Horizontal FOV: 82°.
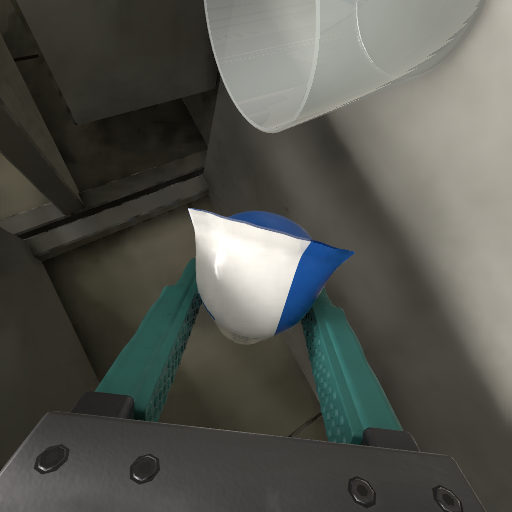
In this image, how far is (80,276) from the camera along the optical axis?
0.530m

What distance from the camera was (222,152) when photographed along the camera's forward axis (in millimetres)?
440

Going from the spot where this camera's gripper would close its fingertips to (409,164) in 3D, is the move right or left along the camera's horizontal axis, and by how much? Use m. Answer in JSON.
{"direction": "right", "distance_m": 0.099}

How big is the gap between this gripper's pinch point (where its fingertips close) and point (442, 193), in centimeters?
12.4

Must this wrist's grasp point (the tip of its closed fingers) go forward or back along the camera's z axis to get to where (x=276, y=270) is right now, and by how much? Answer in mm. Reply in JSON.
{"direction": "back", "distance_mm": 64}

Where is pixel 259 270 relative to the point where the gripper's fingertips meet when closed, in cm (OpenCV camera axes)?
(0.2, -0.7, -6.4)

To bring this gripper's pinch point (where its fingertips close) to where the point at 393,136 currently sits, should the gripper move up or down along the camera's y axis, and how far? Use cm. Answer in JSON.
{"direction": "up", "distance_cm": 8.9}

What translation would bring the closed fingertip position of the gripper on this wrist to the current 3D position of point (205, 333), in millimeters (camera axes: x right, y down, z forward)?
(-96, 137, 396)

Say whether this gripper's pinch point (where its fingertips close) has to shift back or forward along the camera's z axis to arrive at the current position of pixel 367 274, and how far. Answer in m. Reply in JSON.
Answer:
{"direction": "forward", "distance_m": 0.103}

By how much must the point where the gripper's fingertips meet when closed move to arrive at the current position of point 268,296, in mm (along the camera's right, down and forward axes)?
(6, 2, -63)

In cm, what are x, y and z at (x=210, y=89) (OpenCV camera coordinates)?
(-7.3, -26.6, 46.8)

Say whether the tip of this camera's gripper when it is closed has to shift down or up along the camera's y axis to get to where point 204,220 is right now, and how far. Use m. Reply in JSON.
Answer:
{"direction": "up", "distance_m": 0.024}

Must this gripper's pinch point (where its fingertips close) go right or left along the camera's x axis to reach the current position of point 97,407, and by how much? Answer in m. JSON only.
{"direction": "left", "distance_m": 0.035}

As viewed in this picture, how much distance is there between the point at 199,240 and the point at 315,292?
0.046 meters

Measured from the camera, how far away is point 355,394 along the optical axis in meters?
0.083

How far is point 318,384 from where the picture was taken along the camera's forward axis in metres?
0.104

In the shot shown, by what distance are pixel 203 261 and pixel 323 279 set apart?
4.4cm

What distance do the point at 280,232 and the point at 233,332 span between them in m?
0.046

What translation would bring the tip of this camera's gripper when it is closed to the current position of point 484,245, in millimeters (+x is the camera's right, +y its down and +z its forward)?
(132, -19, 1)

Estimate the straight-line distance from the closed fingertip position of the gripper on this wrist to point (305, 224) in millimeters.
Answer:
174
